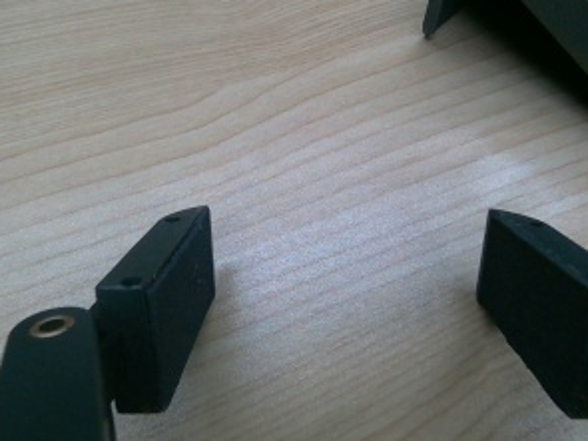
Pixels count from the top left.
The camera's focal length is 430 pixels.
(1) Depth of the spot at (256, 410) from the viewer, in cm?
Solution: ~9.9 cm.
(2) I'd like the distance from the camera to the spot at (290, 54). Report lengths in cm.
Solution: ~15.1 cm.
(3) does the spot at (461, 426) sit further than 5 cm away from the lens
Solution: Yes.
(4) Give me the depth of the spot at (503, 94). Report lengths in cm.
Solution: ~14.2 cm.
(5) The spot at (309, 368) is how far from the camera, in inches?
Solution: ~4.1 in.
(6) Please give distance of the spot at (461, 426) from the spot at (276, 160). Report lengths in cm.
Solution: ~8.5 cm.
